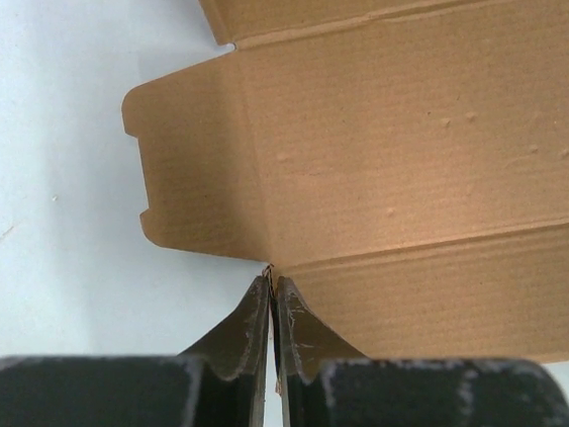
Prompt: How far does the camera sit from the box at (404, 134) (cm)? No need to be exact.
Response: 15 cm

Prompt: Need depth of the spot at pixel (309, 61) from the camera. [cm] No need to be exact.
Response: 15 cm

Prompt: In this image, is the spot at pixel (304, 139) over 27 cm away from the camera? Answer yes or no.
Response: no

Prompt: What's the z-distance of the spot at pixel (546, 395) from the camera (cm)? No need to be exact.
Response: 3 cm

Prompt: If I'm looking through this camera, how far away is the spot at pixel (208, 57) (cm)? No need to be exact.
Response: 17 cm

